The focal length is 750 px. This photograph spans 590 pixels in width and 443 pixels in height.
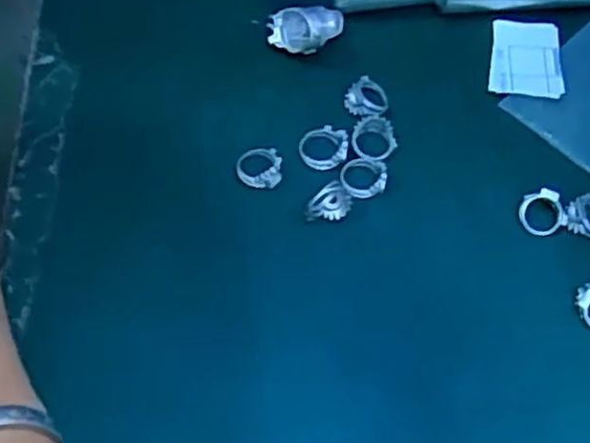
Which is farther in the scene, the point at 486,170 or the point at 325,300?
the point at 486,170

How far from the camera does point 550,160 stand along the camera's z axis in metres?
0.371

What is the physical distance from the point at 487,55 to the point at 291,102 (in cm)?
11.2

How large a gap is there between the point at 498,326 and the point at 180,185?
0.523 feet

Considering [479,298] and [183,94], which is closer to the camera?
[479,298]

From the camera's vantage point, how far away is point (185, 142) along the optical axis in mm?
364

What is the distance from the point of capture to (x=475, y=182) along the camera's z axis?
1.200 feet

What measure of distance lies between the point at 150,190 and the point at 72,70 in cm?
8.1

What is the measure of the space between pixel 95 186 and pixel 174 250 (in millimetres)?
50

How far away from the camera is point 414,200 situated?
35.8 centimetres

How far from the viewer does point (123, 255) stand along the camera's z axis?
1.097 feet

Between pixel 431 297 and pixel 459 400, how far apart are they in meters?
0.046

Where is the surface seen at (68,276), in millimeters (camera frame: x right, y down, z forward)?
(-99, 24, 326)

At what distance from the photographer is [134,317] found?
0.321m

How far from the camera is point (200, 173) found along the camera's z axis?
14.05 inches

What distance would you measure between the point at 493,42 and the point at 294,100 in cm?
11.8

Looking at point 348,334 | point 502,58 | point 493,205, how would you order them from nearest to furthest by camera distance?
point 348,334, point 493,205, point 502,58

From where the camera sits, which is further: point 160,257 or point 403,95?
point 403,95

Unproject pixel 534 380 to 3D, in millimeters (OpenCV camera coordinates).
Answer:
(103, 68, 321)

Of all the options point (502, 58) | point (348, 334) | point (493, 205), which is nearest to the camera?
point (348, 334)

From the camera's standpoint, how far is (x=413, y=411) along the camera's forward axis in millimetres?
310

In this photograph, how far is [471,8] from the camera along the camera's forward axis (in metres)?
0.409

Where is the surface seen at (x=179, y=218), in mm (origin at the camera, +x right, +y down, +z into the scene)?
(-53, -2, 346)
